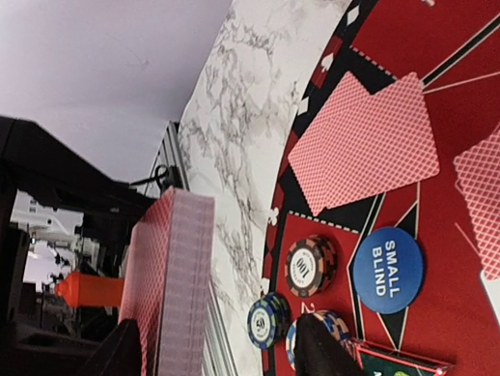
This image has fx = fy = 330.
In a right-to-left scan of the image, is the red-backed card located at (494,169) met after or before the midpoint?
before
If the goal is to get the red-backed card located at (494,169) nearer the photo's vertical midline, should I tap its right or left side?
right
